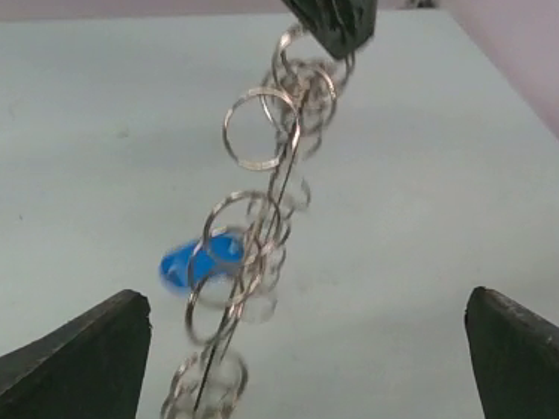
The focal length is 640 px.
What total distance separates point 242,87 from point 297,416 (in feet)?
1.122

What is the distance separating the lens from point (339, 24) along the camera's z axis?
0.175 metres

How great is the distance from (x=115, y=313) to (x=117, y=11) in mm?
694

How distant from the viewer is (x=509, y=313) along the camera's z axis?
0.120 m

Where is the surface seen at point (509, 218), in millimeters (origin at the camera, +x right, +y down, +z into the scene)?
(219, 9, 602)

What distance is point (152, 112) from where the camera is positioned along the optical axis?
592mm

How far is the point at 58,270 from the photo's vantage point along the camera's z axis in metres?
0.464

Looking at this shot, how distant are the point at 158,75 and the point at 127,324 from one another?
0.529 metres

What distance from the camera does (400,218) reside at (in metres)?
0.571

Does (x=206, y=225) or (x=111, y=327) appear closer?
(x=111, y=327)

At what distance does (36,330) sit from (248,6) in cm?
52.3

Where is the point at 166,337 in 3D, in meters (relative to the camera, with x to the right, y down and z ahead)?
(-0.078, 0.089, 0.446)

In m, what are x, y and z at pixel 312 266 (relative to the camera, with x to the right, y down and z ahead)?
(0.027, 0.046, 0.514)

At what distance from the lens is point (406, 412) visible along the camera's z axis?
17.55 inches

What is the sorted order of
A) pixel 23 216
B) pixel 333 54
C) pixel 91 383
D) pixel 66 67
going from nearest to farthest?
pixel 91 383, pixel 333 54, pixel 23 216, pixel 66 67

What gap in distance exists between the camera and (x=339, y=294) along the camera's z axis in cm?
50.1

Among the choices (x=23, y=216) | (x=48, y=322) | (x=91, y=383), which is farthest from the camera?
(x=23, y=216)

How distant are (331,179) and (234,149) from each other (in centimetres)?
9.2

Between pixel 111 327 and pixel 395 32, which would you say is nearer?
pixel 111 327

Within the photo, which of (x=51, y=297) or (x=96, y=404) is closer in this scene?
(x=96, y=404)

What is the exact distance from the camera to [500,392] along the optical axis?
4.78 inches

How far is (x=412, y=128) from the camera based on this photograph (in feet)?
2.163

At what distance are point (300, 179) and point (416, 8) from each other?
1.438 ft
